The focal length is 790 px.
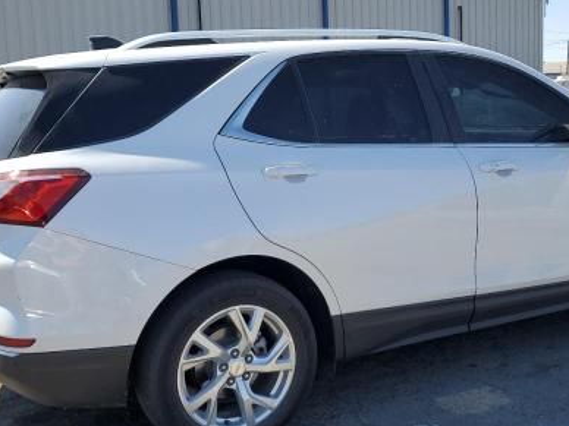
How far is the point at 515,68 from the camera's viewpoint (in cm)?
439

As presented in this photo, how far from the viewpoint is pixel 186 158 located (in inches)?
130

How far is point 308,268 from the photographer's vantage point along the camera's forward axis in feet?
11.5

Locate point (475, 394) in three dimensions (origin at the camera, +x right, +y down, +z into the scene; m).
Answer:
(0.99, 0.94, 4.01)

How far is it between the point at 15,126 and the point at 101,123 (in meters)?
0.40

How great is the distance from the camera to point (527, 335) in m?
4.89

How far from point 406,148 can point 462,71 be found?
26.5 inches

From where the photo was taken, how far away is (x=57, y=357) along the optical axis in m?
3.09

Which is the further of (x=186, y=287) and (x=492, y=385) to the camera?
(x=492, y=385)

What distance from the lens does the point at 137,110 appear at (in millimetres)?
3357

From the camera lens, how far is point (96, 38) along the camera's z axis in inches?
162

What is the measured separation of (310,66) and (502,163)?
3.74 ft

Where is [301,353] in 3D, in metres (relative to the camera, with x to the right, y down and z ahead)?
(0.08, 0.64, 3.56)

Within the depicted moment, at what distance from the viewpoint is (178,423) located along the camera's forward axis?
129 inches

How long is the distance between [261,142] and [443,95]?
1137 millimetres

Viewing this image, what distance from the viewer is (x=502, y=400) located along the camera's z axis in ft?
12.9

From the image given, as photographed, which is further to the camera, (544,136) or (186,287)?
(544,136)

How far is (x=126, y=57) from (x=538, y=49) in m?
25.1

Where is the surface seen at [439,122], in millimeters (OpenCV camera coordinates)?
(789, -464, 4006)

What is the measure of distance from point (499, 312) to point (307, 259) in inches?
50.3
